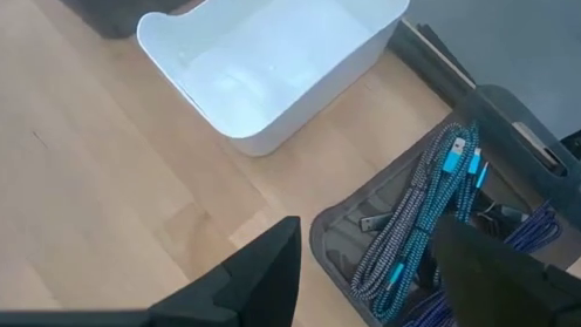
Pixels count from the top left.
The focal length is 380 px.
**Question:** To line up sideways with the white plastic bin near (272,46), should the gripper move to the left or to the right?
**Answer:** Left.

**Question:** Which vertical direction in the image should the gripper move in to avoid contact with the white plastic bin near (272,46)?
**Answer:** Down.

